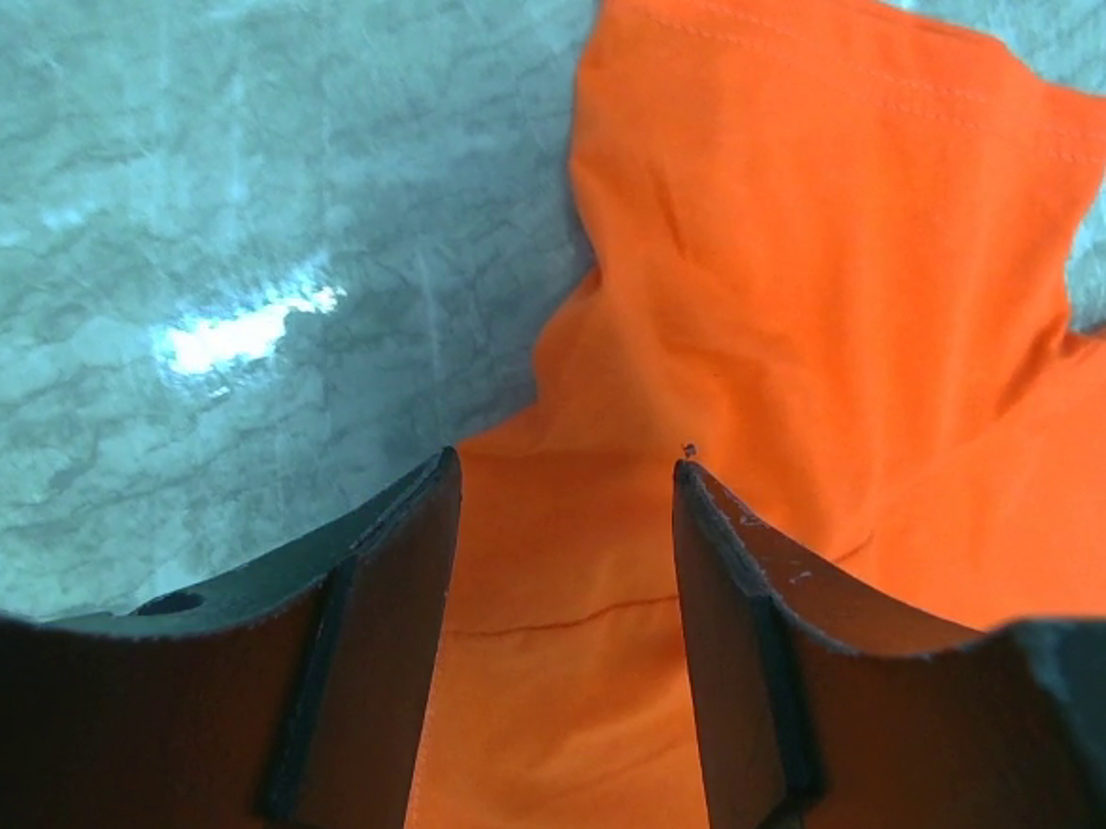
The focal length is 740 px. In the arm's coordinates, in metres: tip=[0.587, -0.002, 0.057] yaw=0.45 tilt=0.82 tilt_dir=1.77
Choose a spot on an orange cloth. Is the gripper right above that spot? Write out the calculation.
Orange cloth: at (833, 193)
Going straight down, the gripper lands at: (538, 448)
Error right in the picture: about 0.077 m
Error up in the picture: about 0.064 m
Picture right, in the arm's axes = (cos(yaw), sin(yaw)) = (cos(0.45), sin(0.45)) = (0.900, 0.435)
Picture up, in the arm's axes = (-sin(yaw), cos(yaw)) = (-0.435, 0.900)
Move = error right * picture right + error up * picture up = 0.077 * (0.900, 0.435) + 0.064 * (-0.435, 0.900) = (0.041, 0.091) m
New position = tip + move = (0.587, -0.002) + (0.041, 0.091) = (0.628, 0.089) m
Length of the move = sqrt(0.041^2 + 0.091^2) = 0.100 m
Lined up (within 0.02 m)? 0.100 >= 0.02, so no
